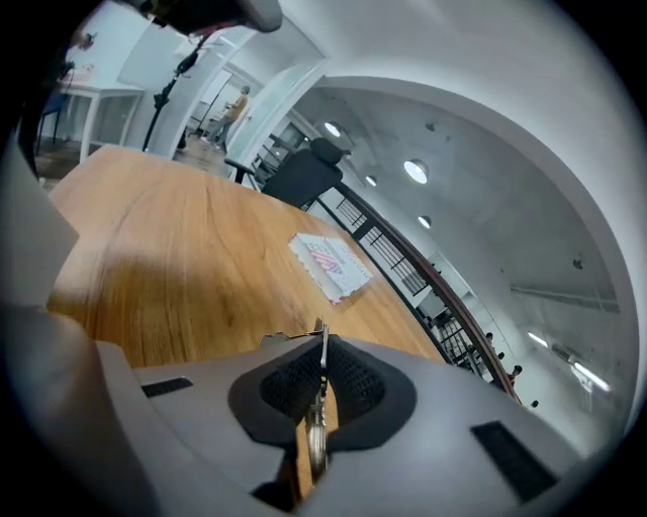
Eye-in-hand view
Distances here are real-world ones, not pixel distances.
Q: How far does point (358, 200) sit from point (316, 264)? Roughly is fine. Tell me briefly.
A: Roughly 0.85 metres in a straight line.
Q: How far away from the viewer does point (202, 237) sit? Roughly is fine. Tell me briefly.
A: It's roughly 0.19 metres from the lens.
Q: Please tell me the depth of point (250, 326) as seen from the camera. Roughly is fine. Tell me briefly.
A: Estimated at 0.16 metres.
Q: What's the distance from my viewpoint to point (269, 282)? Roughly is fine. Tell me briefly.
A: Roughly 0.22 metres from the viewpoint.
